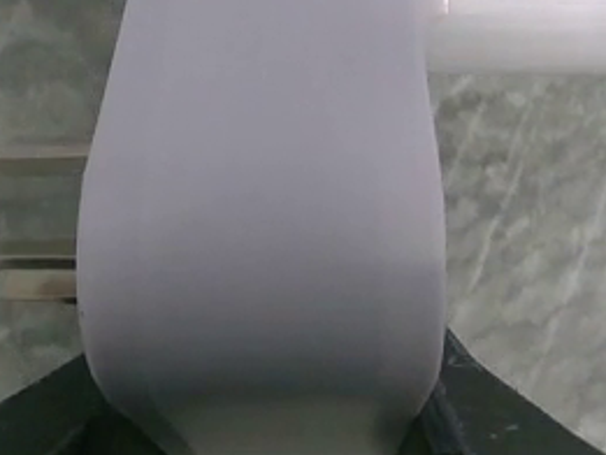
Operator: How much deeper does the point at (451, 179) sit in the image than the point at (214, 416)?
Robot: 13 cm
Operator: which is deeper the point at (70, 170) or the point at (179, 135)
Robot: the point at (70, 170)
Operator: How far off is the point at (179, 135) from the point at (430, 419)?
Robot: 4 cm
